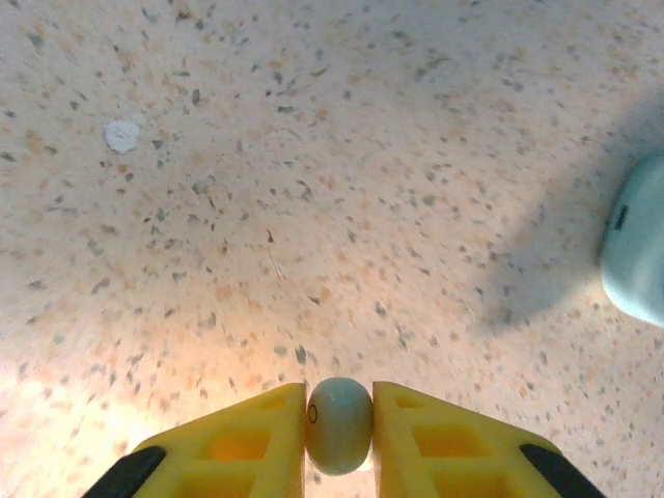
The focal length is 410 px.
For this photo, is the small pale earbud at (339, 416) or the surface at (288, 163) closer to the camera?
It's the small pale earbud at (339, 416).
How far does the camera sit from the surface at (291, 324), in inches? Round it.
4 inches, roughly.
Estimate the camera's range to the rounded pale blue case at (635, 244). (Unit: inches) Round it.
Somewhere near 5 inches.
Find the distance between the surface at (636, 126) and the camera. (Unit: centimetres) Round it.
Roughly 14 centimetres from the viewpoint.
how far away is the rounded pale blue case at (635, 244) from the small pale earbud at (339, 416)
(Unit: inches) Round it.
My estimate is 4 inches.
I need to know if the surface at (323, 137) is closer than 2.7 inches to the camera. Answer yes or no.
no
